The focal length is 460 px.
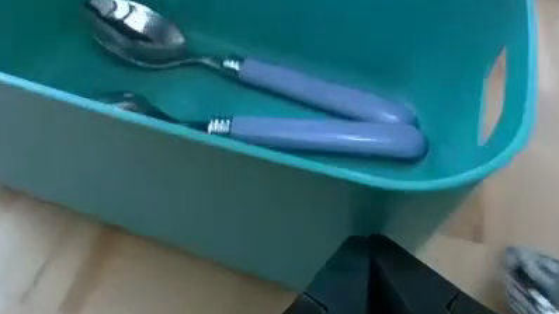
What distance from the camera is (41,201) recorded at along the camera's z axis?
0.177 m

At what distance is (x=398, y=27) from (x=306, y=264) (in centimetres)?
12.2

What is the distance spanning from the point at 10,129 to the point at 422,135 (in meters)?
0.150

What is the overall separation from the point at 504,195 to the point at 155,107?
0.524ft

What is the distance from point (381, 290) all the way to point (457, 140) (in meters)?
0.116

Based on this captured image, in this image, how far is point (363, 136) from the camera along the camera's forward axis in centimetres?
19.4

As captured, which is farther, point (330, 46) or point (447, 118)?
point (330, 46)

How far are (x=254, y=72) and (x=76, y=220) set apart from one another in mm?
101

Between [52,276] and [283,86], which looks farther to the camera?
[283,86]

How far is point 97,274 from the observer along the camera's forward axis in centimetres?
15.9

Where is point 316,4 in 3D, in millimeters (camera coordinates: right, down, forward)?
(17, -69, 210)

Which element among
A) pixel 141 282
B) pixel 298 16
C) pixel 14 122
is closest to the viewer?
pixel 14 122

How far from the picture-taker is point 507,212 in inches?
7.35

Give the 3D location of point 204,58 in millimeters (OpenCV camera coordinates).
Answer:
(-36, -48, 230)

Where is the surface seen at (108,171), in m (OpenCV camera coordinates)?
(-0.046, 0.004, 0.130)

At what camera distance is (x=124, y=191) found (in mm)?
137

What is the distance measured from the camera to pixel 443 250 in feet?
0.566

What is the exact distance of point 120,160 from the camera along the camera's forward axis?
0.122m

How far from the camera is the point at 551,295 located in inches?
5.77

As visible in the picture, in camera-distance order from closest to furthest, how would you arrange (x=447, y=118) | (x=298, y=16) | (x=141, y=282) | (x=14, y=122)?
(x=14, y=122) → (x=141, y=282) → (x=447, y=118) → (x=298, y=16)

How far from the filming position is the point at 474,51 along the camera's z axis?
17.9 cm

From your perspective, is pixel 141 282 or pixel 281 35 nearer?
pixel 141 282

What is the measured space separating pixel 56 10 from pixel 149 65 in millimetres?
47
